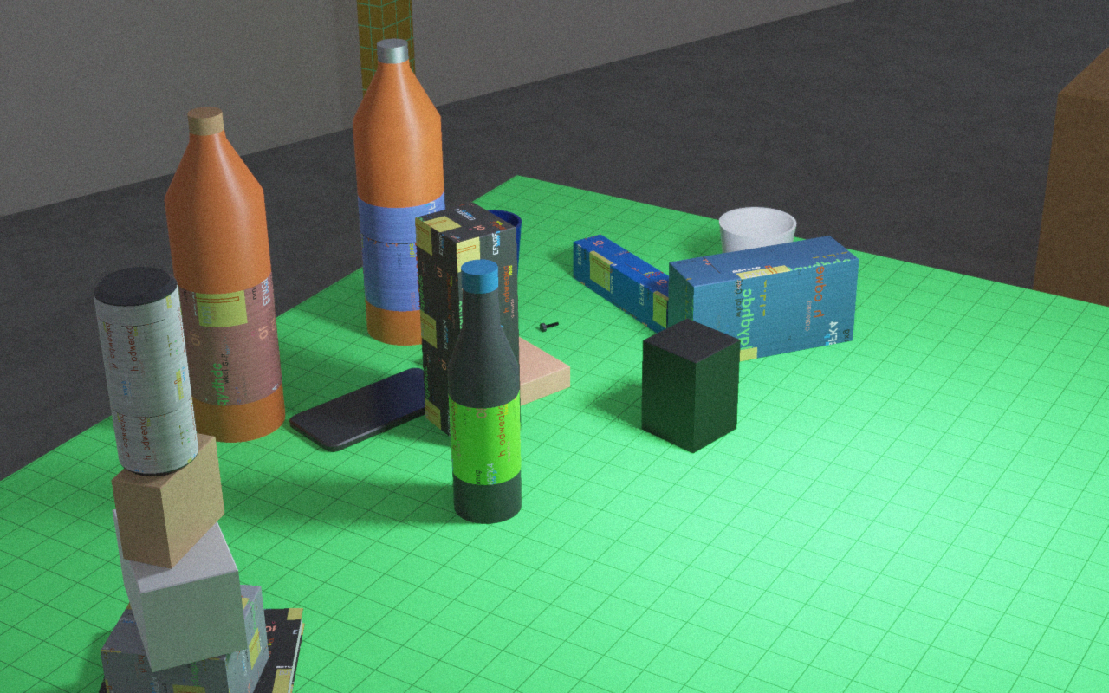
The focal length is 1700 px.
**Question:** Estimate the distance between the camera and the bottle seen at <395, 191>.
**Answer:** Estimated at 1.69 meters.

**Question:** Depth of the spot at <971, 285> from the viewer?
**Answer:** Depth: 1.88 meters.

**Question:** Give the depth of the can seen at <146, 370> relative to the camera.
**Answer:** Looks like 1.10 meters.

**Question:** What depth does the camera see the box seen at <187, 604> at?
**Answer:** Maybe 1.15 meters.

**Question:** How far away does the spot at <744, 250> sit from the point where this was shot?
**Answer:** 1.74 meters from the camera.

